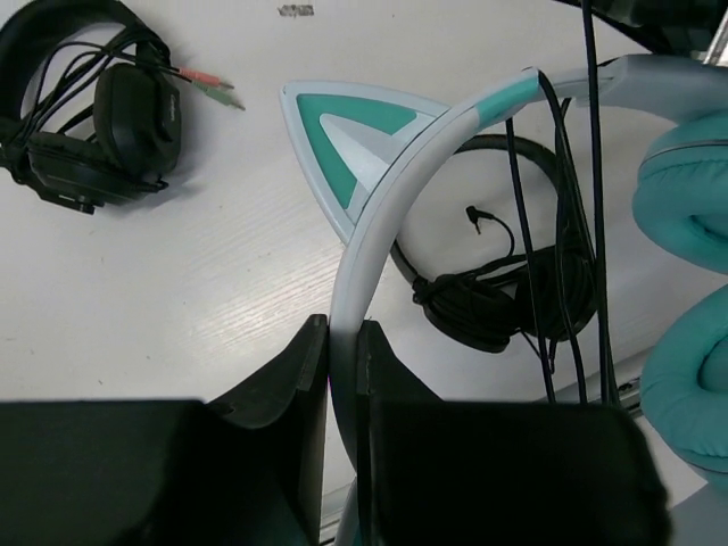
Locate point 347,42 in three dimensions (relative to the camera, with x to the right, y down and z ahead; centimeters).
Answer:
(-1.4, -19.9, 37.7)

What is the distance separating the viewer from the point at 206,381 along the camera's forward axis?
1.272ft

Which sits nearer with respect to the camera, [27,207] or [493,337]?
[493,337]

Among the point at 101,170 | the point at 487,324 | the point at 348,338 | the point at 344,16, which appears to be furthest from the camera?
the point at 344,16

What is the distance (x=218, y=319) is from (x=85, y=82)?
0.215 metres

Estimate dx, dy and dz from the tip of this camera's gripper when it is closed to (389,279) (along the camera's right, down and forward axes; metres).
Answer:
(0.027, -0.015, 0.222)

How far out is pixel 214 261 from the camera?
0.387 metres

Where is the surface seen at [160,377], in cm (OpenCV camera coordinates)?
(-17.9, 8.8, 39.2)

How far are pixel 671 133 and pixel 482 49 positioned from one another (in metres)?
0.251

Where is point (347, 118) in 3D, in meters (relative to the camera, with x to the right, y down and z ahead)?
(-0.005, -0.048, 0.136)

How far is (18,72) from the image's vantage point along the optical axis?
0.388m

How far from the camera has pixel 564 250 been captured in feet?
1.024

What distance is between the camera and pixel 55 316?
0.401 m

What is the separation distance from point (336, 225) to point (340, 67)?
29.1 centimetres

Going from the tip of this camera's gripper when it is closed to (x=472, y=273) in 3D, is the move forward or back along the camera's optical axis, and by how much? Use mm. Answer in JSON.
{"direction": "forward", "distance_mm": 199}

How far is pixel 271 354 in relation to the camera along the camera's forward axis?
382 mm

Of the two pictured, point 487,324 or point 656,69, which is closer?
point 656,69

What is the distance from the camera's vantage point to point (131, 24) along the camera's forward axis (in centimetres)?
35.2

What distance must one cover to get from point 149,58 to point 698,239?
15.01 inches

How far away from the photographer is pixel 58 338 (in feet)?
1.314

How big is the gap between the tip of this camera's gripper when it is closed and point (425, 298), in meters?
0.184

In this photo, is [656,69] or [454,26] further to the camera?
[454,26]

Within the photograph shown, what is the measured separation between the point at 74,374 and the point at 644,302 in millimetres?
492

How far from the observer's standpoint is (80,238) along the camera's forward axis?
399 millimetres

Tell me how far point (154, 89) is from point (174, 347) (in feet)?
0.696

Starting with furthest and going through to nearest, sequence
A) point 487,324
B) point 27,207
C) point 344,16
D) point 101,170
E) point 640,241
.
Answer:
point 27,207, point 344,16, point 640,241, point 101,170, point 487,324

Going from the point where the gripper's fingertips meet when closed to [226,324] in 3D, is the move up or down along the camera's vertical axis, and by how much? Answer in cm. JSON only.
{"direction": "down", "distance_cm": 2.4}
